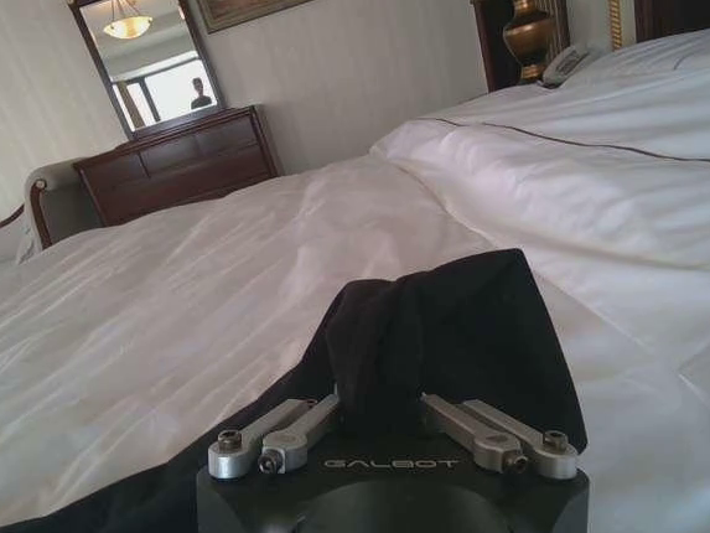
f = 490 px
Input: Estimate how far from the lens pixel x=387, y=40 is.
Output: 331.2 cm
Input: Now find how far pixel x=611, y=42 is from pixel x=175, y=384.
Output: 216.3 cm
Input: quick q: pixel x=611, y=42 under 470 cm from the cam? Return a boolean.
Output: true
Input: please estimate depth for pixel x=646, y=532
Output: 21.7 cm
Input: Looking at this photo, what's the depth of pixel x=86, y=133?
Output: 332.4 cm
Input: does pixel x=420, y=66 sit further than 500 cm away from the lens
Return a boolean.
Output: false
